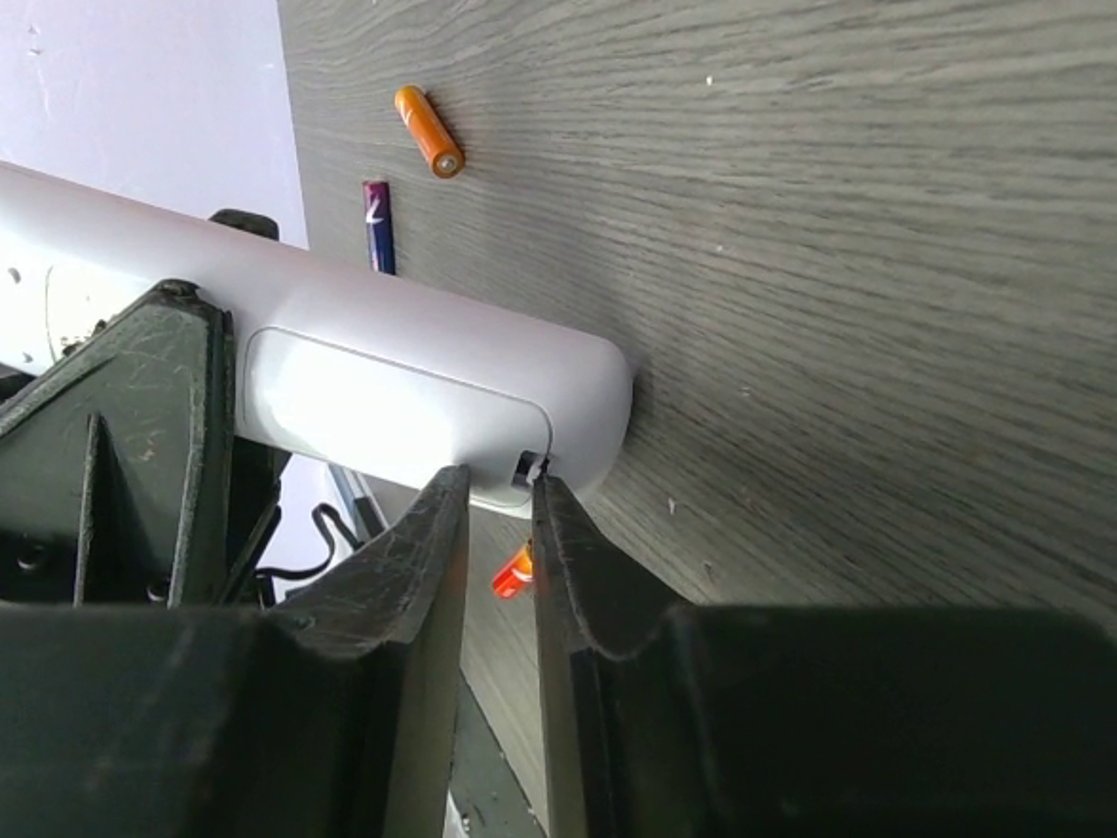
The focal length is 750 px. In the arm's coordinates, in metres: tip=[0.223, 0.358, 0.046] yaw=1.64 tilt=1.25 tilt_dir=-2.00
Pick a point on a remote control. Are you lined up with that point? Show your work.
Remote control: pixel (413, 371)
Spot straight below the gripper: (498, 486)
Gap right in the image ≈ -0.005 m
Gap up in the image ≈ 0.024 m
Image right, in the arm's axes = (cos(yaw), sin(yaw)) = (cos(1.64), sin(1.64)) = (-0.069, 0.998)
Image up, in the arm's axes = (-sin(yaw), cos(yaw)) = (-0.998, -0.069)
Move = gap right × image right + gap up × image up = -0.005 × (-0.069, 0.998) + 0.024 × (-0.998, -0.069) = (-0.024, -0.007) m
Goal = tip + move = (0.223, 0.358) + (-0.024, -0.007) = (0.199, 0.351) m
Length of the move = √((-0.024)² + (-0.007)²) = 0.025 m
Lined up (within 0.02 m)? 0.025 ≥ 0.02, so no
